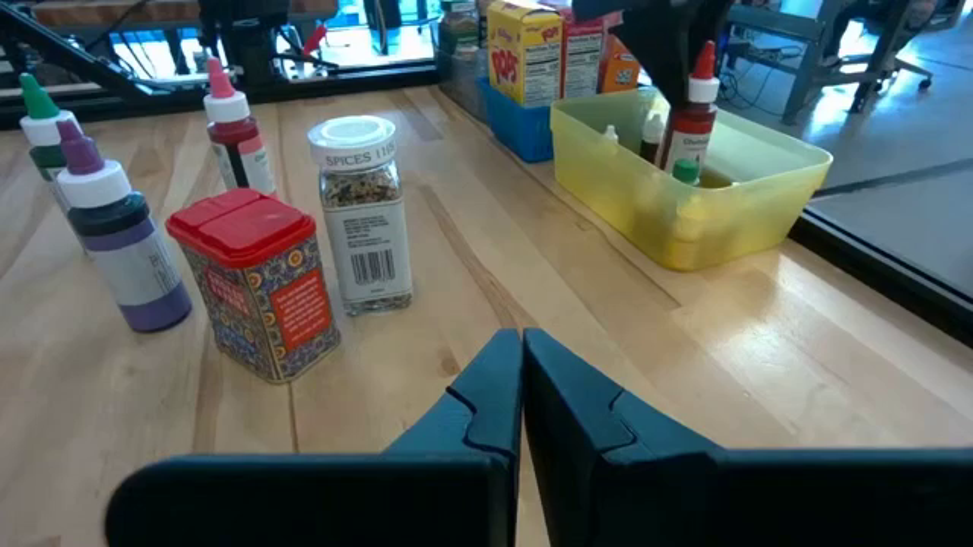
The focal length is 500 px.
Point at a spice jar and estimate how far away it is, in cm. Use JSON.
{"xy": [353, 142], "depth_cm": 24.2}
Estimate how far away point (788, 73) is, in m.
3.001
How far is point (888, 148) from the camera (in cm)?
252.0
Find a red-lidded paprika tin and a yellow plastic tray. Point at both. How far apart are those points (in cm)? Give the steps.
Red-lidded paprika tin: at (245, 234), depth ~ 22.2 cm
Yellow plastic tray: at (694, 227), depth ~ 31.3 cm
Difference across the image ~ 24.1 cm
Depth difference = 31.3 - 22.2 = 9.1 cm
Distance = sqrt(difference across the image**2 + depth difference**2) = sqrt(24.1**2 + 9.1**2) = 25.8 cm
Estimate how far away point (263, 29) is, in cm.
59.5
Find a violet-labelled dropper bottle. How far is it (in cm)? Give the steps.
Position in the image: (110, 218)
Edge pixels: (57, 123), (172, 324)
Size in the image = sqrt((172 - 57)**2 + (324 - 123)**2) = 232 px
Actual size ~ 11.8 cm
Distance = focal length * actual size / size in the image = 500 * 11.8 / 232 = 25.4 cm
